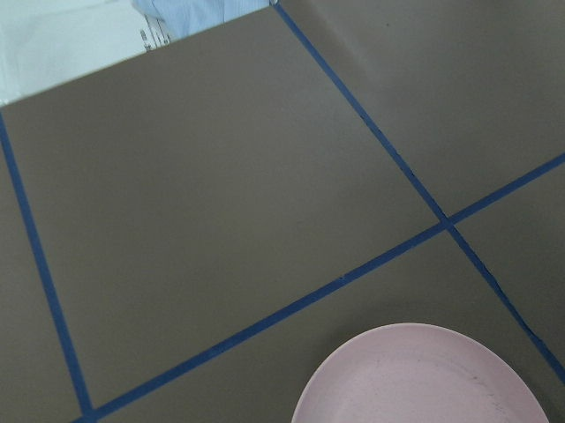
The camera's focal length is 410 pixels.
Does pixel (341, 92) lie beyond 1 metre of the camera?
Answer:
no
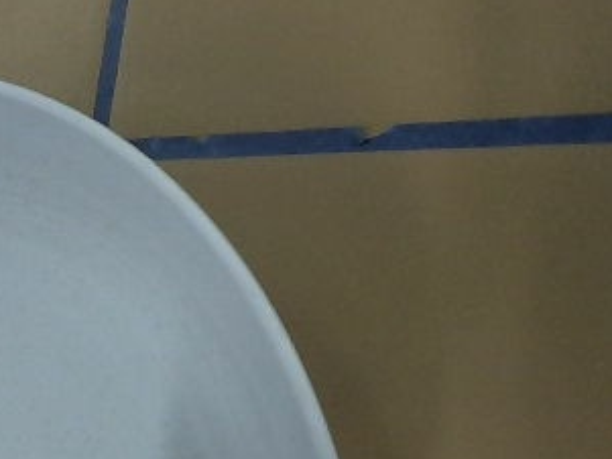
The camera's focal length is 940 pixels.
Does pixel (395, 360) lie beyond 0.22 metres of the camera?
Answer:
yes
